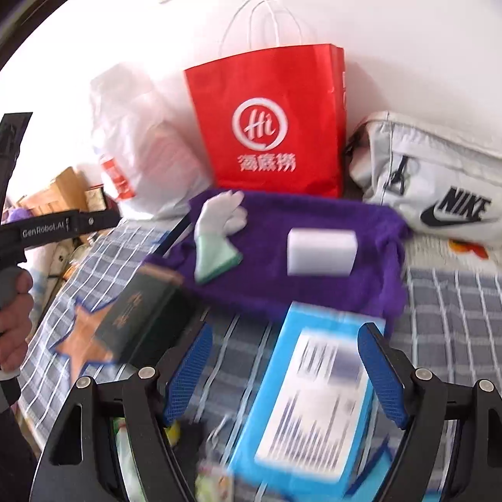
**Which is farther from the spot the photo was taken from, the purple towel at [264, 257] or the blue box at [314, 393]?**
The purple towel

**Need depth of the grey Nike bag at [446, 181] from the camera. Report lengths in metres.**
0.268 metres

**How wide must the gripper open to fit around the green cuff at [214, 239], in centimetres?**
6.3 centimetres

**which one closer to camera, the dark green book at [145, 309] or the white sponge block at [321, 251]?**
The dark green book

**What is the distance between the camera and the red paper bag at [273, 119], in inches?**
11.7 inches

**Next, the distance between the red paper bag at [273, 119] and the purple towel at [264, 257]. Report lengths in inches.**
7.9 inches

